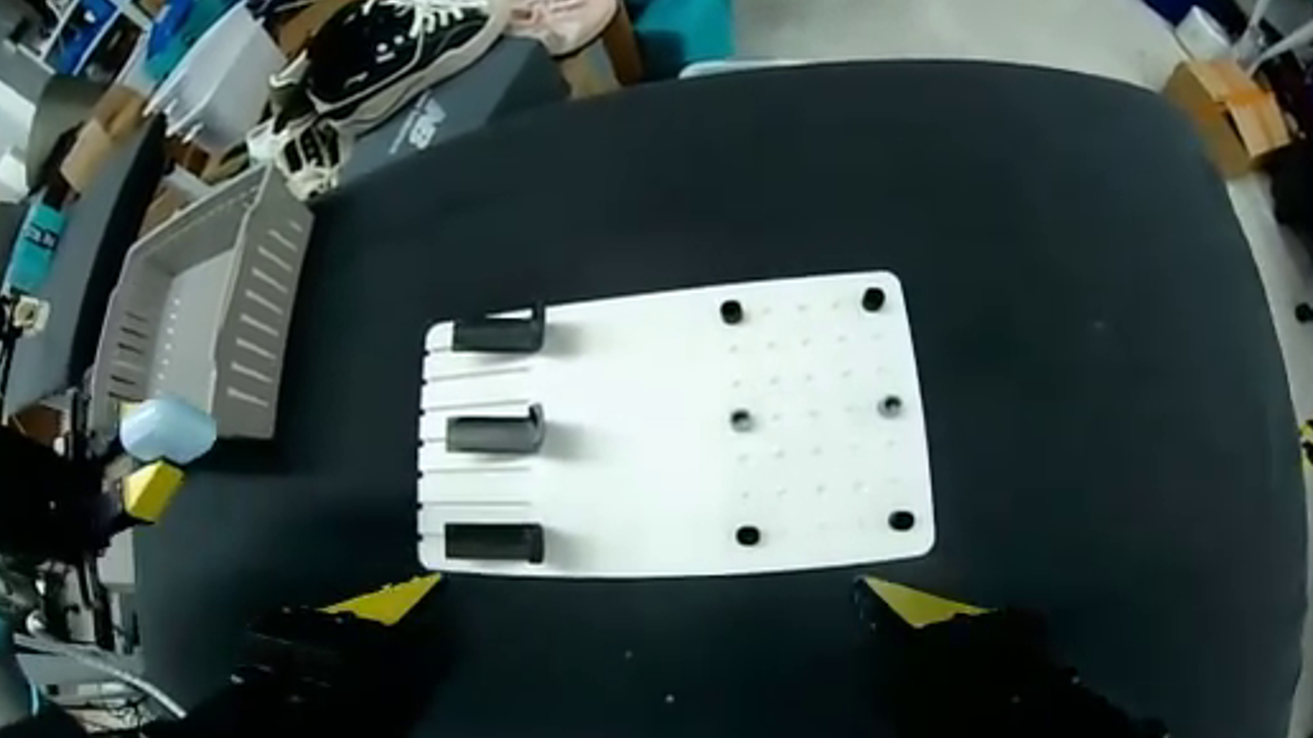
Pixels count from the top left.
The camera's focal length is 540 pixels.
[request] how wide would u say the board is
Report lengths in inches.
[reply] about 6.4 inches
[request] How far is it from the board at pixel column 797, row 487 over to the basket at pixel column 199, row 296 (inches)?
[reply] about 25.2 inches
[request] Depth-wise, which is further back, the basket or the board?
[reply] the basket
